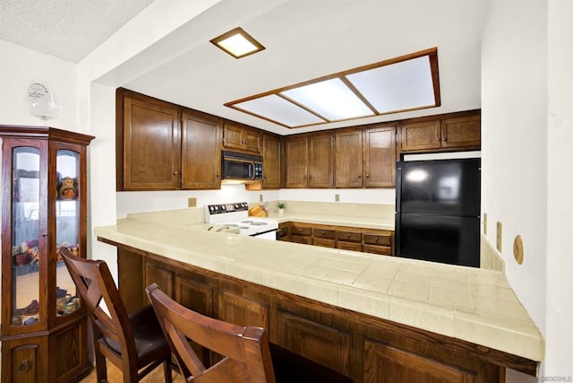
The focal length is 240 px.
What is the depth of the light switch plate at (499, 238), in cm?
88.6
